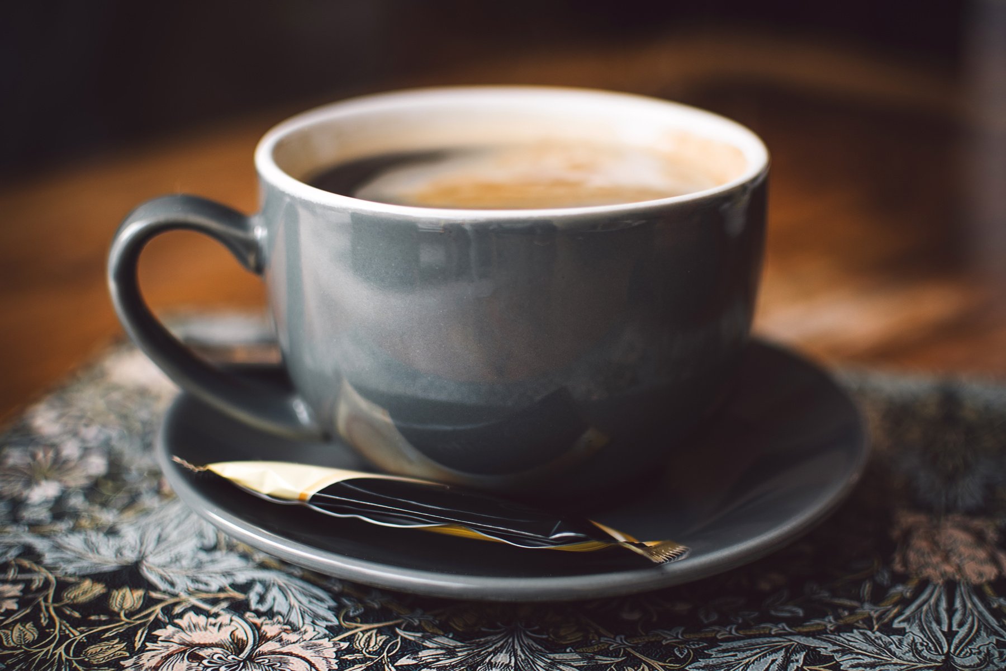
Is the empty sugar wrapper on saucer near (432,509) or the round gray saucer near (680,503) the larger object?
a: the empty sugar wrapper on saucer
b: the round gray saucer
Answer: b: the round gray saucer
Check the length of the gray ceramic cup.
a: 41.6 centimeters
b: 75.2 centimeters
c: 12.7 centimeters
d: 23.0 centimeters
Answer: c: 12.7 centimeters
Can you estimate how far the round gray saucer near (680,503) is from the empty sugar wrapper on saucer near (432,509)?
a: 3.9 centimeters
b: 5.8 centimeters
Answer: b: 5.8 centimeters
